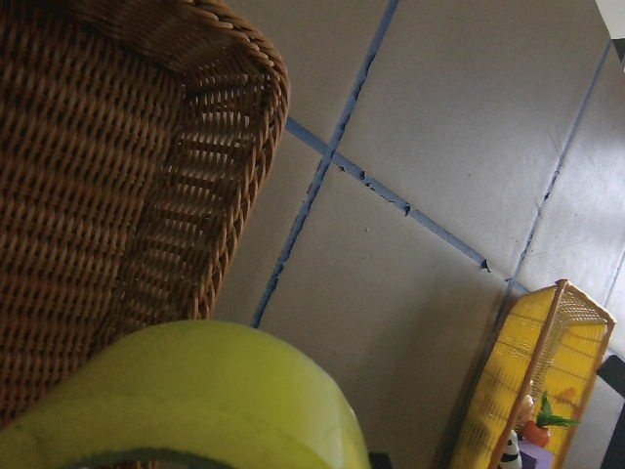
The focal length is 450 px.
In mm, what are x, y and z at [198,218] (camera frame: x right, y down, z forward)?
(-71, -12, 281)

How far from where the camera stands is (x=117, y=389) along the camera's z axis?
0.103m

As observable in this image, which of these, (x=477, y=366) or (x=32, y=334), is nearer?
(x=32, y=334)

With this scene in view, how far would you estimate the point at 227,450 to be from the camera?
0.098 metres

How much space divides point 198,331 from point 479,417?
0.593 meters

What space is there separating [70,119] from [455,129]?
377 mm

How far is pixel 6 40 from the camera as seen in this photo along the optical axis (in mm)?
234

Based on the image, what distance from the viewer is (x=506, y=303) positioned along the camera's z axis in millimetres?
652

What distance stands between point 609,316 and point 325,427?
788mm

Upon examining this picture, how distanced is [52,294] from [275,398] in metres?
0.223

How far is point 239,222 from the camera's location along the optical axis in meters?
0.274

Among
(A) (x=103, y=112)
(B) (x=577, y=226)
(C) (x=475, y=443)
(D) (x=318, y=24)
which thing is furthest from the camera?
(B) (x=577, y=226)

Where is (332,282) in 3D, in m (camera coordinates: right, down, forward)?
(0.019, 0.043, 0.431)

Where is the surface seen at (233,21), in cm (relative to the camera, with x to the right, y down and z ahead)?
(-4.2, -11.5, 24.2)

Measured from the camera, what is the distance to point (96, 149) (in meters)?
0.273

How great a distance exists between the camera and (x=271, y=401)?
108mm

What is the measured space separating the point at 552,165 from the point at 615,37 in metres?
0.229

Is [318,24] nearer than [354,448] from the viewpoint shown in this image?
No

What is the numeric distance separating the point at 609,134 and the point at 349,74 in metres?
0.583

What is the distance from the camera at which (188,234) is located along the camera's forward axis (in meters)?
0.283

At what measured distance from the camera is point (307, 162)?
380mm

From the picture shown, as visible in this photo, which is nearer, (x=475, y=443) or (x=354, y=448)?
(x=354, y=448)

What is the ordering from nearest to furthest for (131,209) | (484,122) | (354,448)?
1. (354,448)
2. (131,209)
3. (484,122)
